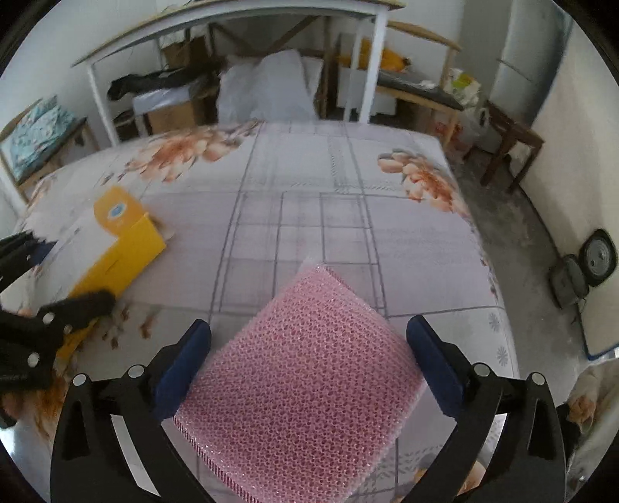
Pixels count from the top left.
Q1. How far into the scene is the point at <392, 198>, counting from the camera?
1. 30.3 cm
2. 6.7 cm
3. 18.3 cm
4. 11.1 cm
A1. 3

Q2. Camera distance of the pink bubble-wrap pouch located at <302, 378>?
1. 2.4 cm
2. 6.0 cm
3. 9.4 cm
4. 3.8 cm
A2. 3

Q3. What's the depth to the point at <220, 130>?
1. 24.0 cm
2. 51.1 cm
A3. 1

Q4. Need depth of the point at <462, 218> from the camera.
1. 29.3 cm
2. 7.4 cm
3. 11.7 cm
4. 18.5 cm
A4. 4

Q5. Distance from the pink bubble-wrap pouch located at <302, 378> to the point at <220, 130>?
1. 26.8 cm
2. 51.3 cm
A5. 1

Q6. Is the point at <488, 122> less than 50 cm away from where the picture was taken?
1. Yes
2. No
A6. 2

